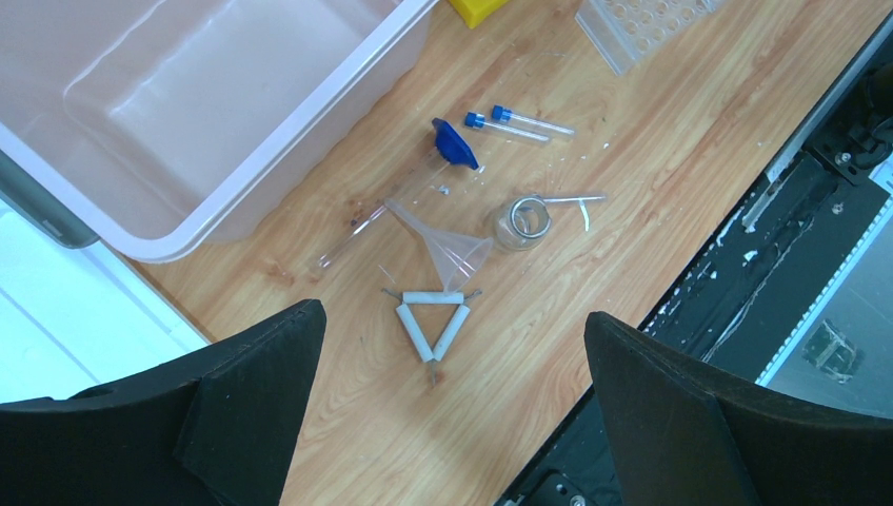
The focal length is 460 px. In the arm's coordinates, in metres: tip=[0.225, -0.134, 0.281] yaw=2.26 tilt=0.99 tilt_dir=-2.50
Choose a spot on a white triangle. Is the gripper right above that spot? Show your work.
White triangle: pixel (431, 299)
Going straight down, the gripper lands at: (434, 310)
Error right in the image ≈ -0.003 m
Error up in the image ≈ 0.010 m
Image right, in the arm's axes = (cos(yaw), sin(yaw)) = (cos(2.26), sin(2.26)) = (-0.636, 0.772)
Image up, in the arm's axes = (-sin(yaw), cos(yaw)) = (-0.772, -0.636)
Move = error right × image right + error up × image up = -0.003 × (-0.636, 0.772) + 0.010 × (-0.772, -0.636) = (-0.006, -0.009) m
New position = tip + move = (0.225, -0.134) + (-0.006, -0.009) = (0.219, -0.143) m
Distance to move = √((-0.006)² + (-0.009)²) = 0.011 m
Lined up (within 0.02 m)? 0.011 < 0.02, so yes
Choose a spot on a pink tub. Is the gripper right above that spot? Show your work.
Pink tub: pixel (305, 128)
Going straight down, the gripper lands at: (434, 310)
Error right in the image ≈ -0.084 m
Error up in the image ≈ 0.110 m
Image right, in the arm's axes = (cos(yaw), sin(yaw)) = (cos(2.26), sin(2.26)) = (-0.636, 0.772)
Image up, in the arm's axes = (-sin(yaw), cos(yaw)) = (-0.772, -0.636)
Move = error right × image right + error up × image up = -0.084 × (-0.636, 0.772) + 0.110 × (-0.772, -0.636) = (-0.031, -0.135) m
New position = tip + move = (0.225, -0.134) + (-0.031, -0.135) = (0.194, -0.269) m
Distance to move = √((-0.031)² + (-0.135)²) = 0.139 m
Lined up (within 0.02 m)? 0.139 ≥ 0.02, so no
